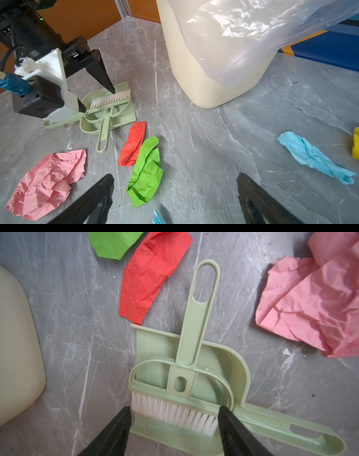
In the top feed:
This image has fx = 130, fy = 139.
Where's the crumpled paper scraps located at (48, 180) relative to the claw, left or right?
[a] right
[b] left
b
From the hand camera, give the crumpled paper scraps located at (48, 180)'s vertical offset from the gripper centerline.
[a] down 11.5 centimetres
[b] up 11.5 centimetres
a
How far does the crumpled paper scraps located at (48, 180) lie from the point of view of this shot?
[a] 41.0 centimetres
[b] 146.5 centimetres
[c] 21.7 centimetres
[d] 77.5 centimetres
c
